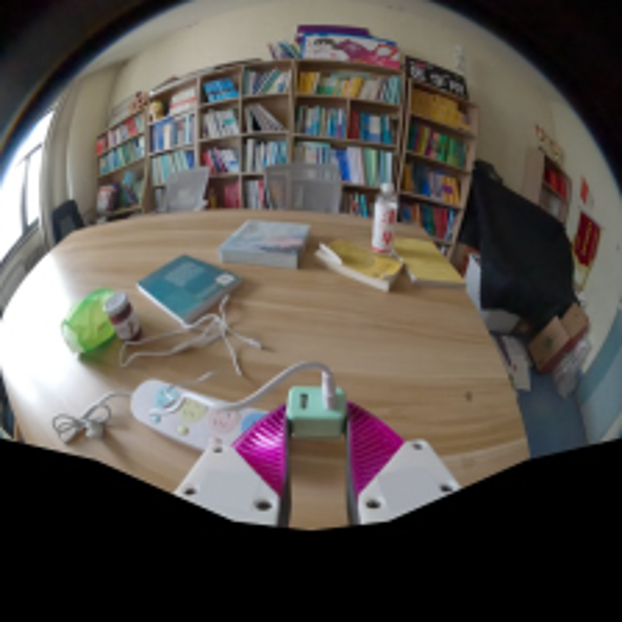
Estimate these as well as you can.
<question>Between pixel x=434, y=187 and pixel x=156, y=209, which is nearer the lens?
Options: pixel x=434, y=187 | pixel x=156, y=209</question>
<answer>pixel x=434, y=187</answer>
<question>camera distance: pixel x=212, y=245 less than pixel x=287, y=304?
Options: Yes | No</question>
<answer>No</answer>
<question>How far is pixel x=401, y=190 from where the picture was taken?
Options: 1.7 ft | 5.3 ft | 9.3 ft | 3.0 ft</question>
<answer>5.3 ft</answer>
<question>What's the camera depth reading for pixel x=151, y=204?
Options: 3.4 ft | 6.0 ft</question>
<answer>6.0 ft</answer>
